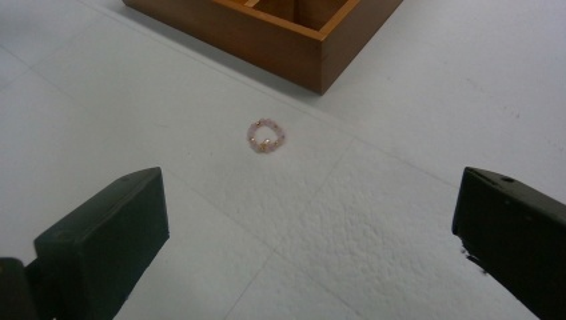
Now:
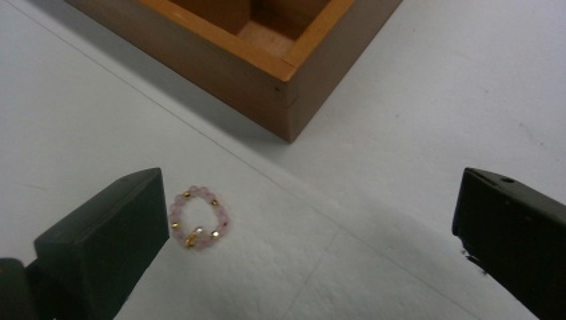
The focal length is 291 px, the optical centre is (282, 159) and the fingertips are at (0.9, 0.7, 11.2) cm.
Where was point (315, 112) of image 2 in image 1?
[336, 77]
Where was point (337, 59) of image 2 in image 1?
[348, 40]
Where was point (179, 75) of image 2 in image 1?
[247, 62]
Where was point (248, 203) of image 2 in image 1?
[296, 127]
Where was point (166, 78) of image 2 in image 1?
[239, 64]
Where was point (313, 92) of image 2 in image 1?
[335, 58]
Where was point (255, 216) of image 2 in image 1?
[301, 133]
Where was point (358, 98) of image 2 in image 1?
[363, 69]
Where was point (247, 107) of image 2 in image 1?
[294, 72]
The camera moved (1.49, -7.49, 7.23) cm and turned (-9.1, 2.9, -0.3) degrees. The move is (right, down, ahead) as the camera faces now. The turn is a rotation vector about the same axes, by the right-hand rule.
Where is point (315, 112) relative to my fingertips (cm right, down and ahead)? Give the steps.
Same point in image 1: (336, 77)
Lens distortion: small
Corrected for the turn = (336, 77) rotated by (9.1, -2.9, 0.3) degrees = (324, 26)
Parallax in y = 26 - 112 = -86 px
Pixels from centre = 26 - 159 = -133 px
Depth = (focal length * move down - pixels from centre * move ahead) / parallax = (291 * (-7.49) - (-133) * 7.23) / (-86) = (-2179.59 - (-961.59)) / (-86) = -1218 / (-86) = 14.2 cm
Right of the camera = (x - centre x) * depth / focal length = (315 - 282) * 14.2 / 291 = 1.6 cm
Down from the camera = (y - centre y) * depth / focal length = (112 - 159) * 14.2 / 291 = -2.3 cm
Offset = (right, down, depth) - fingertips = (1.6, -2.3, 14.2) - (0.9, 0.7, 11.2) = (0.7, -3.0, 3.0) cm
Would closing now pinch that exact spot? no
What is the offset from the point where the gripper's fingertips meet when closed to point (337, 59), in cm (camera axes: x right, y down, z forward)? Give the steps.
Same point in image 1: (348, 40)
Lens distortion: small
Corrected for the turn = (348, 40) rotated by (9.1, -2.9, 0.3) degrees = (338, -16)
Parallax in y = -16 - 59 = -75 px
Pixels from centre = -16 - 159 = -175 px
Depth = (focal length * move down - pixels from centre * move ahead) / parallax = (291 * (-7.49) - (-175) * 7.23) / (-75) = (-2179.59 - (-1265.25)) / (-75) = -914.34 / (-75) = 12.2 cm
Right of the camera = (x - centre x) * depth / focal length = (337 - 282) * 12.2 / 291 = 2.3 cm
Down from the camera = (y - centre y) * depth / focal length = (59 - 159) * 12.2 / 291 = -4.2 cm
Offset = (right, down, depth) - fingertips = (2.3, -4.2, 12.2) - (0.9, 0.7, 11.2) = (1.4, -4.9, 1.0) cm
Would closing now pinch that exact spot? no
